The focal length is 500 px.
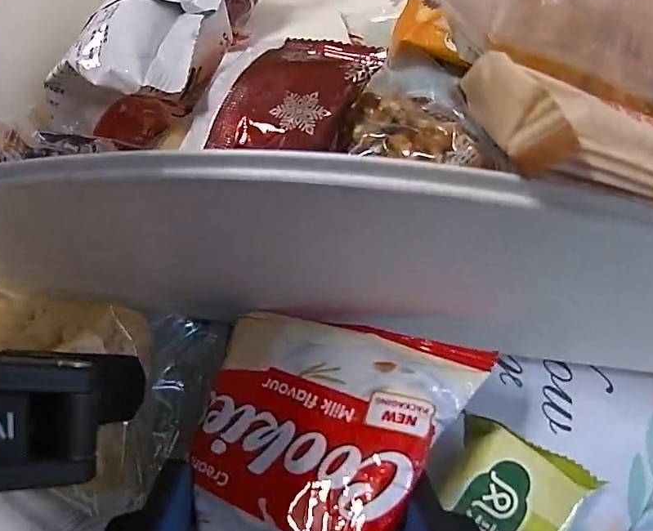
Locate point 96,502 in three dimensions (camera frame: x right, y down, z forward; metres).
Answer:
(-0.071, 0.072, 0.130)

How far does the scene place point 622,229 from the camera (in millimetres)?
82

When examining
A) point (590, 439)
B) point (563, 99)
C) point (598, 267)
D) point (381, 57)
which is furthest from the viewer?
point (381, 57)

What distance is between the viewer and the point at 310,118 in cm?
14.6

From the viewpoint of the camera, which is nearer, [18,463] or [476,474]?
[18,463]

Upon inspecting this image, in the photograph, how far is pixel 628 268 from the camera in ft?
0.304

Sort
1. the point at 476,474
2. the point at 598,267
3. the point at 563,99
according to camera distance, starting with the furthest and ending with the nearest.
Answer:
the point at 476,474 → the point at 598,267 → the point at 563,99

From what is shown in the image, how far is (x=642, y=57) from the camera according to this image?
82mm

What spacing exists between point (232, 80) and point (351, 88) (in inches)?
1.55

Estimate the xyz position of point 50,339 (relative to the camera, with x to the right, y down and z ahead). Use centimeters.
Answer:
(-8.7, 2.1, 14.0)

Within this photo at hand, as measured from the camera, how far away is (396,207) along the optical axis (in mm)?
91

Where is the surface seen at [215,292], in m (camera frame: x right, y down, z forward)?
(-0.032, 0.008, 0.140)

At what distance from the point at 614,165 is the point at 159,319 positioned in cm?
14.1

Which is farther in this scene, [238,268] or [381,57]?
[381,57]

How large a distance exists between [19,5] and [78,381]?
189 millimetres

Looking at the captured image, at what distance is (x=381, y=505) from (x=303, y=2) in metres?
0.273

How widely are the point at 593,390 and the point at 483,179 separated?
10.5 centimetres

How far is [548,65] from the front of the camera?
3.37 inches

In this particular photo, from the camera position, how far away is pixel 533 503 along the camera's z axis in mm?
110

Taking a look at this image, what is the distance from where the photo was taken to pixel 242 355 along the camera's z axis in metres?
0.129

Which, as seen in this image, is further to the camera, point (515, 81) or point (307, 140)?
point (307, 140)

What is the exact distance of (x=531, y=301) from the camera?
115 mm

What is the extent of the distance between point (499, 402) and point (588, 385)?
34 millimetres
